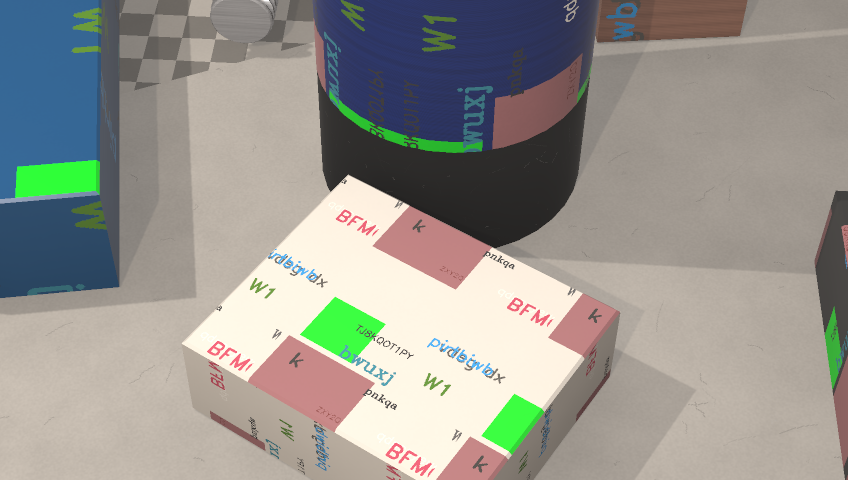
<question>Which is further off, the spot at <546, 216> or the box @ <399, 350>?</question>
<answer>spot at <546, 216></answer>
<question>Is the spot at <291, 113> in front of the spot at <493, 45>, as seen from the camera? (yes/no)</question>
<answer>no</answer>
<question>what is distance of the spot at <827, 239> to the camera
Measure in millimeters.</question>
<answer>416</answer>
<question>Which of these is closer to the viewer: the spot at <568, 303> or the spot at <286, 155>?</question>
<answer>spot at <568, 303></answer>
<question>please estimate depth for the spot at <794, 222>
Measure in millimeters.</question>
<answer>442</answer>
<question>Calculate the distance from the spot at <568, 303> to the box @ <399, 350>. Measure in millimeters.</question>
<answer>44</answer>
